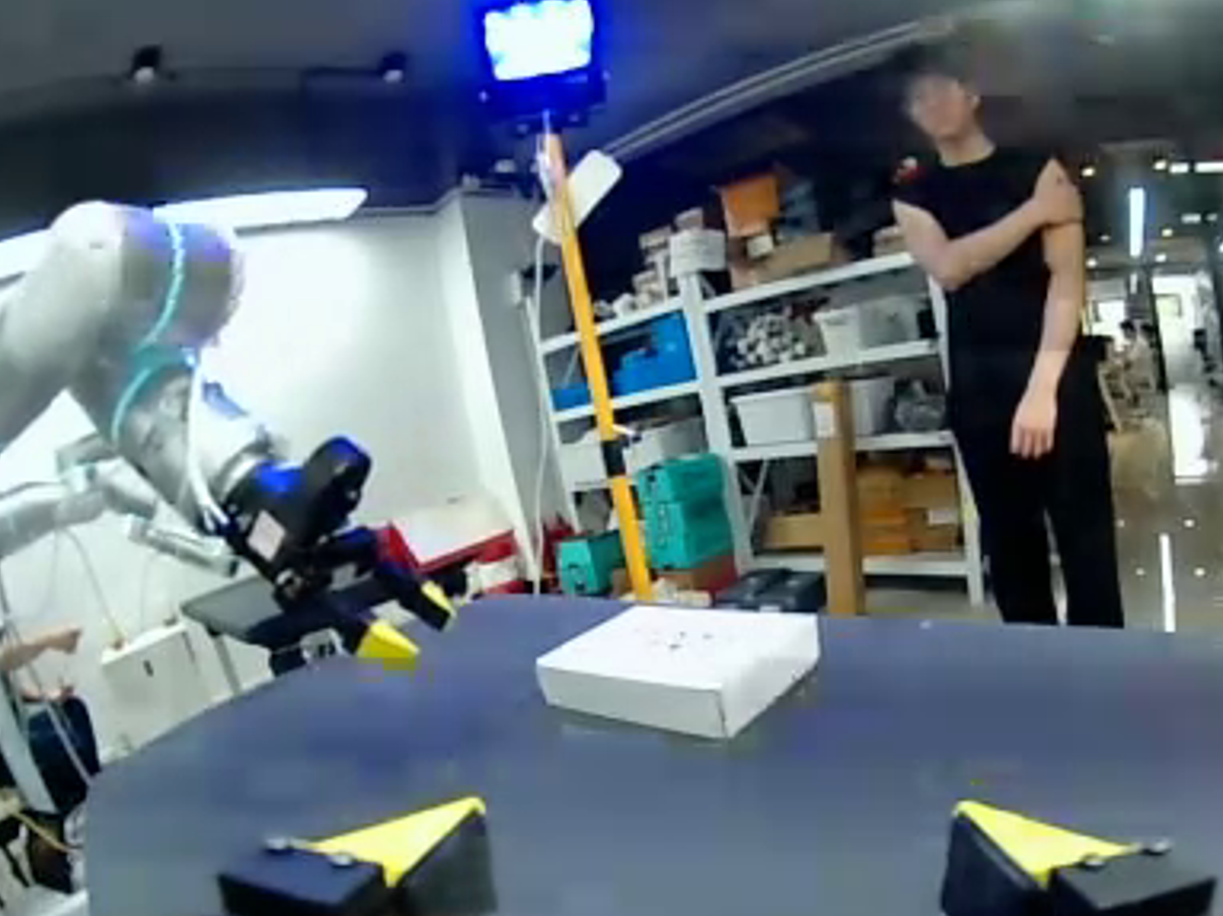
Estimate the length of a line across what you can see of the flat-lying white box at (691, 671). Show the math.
Actual span ≈ 22.2 cm
Edges: (537, 663), (799, 677)
Span in pixels = √((799 - 537)² + (677 - 663)²) = 262 px
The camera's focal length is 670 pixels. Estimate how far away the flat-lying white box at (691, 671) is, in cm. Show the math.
Distance from the camera = focal length · actual span / span in pixels = 670 · 22.2 / 262 = 56.8 cm
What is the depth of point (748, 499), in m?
3.26
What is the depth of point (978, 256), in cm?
121.2
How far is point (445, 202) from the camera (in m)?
3.45
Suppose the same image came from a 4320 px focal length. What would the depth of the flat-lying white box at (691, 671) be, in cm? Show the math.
Distance from the camera = focal length · actual span / span in pixels = 4320 · 22.2 / 262 = 366.0 cm
